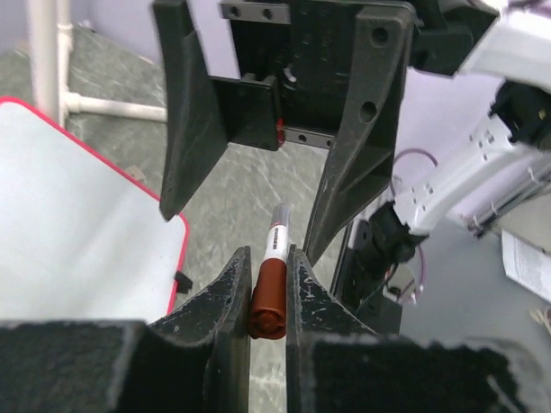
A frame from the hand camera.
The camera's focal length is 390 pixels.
| the cap at (267, 300) distance from viewpoint | 113 millimeters. |
| d(the cap at (267, 300), the point at (438, 252)) | 775 millimeters. |
| depth to the point at (438, 252) | 804 millimeters. |
| the point at (373, 240) depth from viewpoint | 653 millimeters. |
| the point at (8, 301)/the point at (478, 328) closer to camera | The point at (8, 301). |
| nearer of the point at (463, 184) and the point at (0, 178) | The point at (0, 178). |
